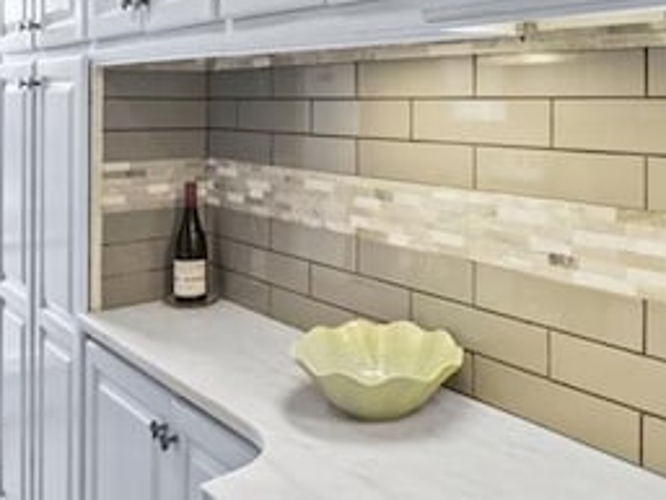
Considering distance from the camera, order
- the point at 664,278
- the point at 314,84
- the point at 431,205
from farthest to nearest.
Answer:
1. the point at 314,84
2. the point at 431,205
3. the point at 664,278

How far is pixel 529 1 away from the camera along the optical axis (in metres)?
0.83

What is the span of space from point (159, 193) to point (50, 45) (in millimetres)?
539

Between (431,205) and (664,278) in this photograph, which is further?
(431,205)

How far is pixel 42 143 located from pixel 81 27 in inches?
15.8

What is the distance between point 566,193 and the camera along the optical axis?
1.32m

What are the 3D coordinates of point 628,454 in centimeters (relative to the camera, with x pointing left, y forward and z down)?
(-45, 126, 31)

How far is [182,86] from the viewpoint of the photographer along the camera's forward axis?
2.25m

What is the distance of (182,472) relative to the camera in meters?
1.68

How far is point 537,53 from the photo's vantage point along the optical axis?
133cm

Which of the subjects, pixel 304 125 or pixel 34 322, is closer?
pixel 304 125

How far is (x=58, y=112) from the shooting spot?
219 centimetres

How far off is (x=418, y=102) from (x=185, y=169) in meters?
0.92

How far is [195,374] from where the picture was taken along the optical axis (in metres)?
1.67

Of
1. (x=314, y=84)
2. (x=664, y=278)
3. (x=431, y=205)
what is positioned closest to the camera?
(x=664, y=278)

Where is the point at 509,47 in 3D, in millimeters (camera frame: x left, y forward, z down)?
(-304, 1344, -349)

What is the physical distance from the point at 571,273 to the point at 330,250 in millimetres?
693

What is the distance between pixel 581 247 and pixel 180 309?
1219mm

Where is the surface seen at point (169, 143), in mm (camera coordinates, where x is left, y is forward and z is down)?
(459, 2260, -305)

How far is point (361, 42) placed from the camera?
121cm

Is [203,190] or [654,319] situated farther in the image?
[203,190]

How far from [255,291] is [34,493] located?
37.6 inches

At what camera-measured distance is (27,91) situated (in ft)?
7.82
